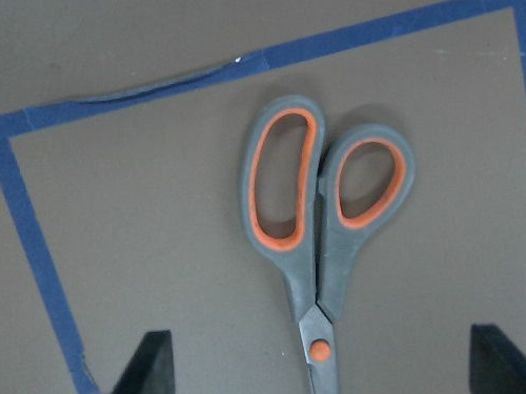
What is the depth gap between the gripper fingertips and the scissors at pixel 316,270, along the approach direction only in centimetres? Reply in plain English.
It's 6.4 cm.

